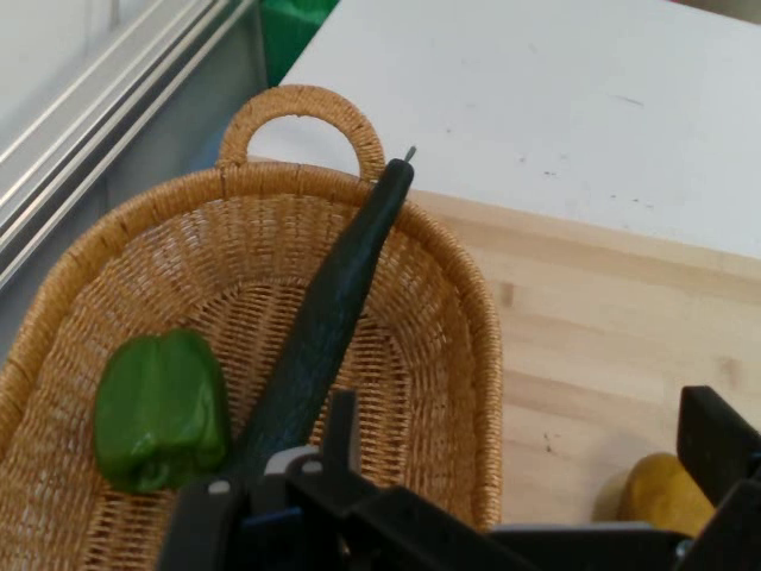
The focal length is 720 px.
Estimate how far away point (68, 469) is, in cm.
40.4
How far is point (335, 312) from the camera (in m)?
0.408
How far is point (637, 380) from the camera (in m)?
0.476
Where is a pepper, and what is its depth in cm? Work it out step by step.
Position in the image: (159, 421)
Edge pixels: (146, 336), (170, 486)
Span in the image = sqrt((170 - 146)^2 + (486 - 336)^2) = 152 px
Real span: about 8.3 cm
Depth = focal length * real span / span in the image = 720 * 8.3 / 152 = 39.3 cm
